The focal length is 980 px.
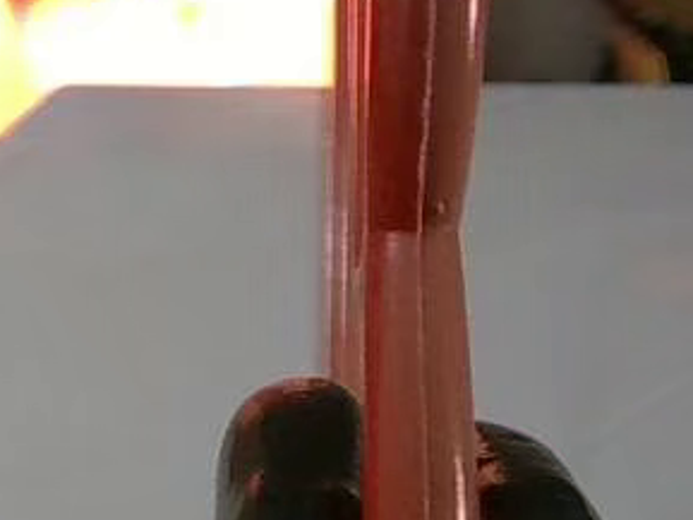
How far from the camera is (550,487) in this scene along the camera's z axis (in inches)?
2.78

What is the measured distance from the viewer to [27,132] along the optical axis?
2.524 ft

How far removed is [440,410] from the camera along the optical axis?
7.2cm

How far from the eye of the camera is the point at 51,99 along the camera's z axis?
2.772ft

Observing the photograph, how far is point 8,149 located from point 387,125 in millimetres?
690

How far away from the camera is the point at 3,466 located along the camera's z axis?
12.95 inches

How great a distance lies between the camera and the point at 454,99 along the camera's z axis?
0.084m

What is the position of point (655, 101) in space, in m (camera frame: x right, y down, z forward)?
(0.286, -0.144, 0.926)

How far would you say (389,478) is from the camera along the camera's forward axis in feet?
0.228

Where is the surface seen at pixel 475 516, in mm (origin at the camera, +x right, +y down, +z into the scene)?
(9, 18, 68)

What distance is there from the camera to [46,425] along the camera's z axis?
13.92 inches

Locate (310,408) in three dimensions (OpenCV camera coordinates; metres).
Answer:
(-0.003, 0.013, 0.083)

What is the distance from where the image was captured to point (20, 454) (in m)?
0.337
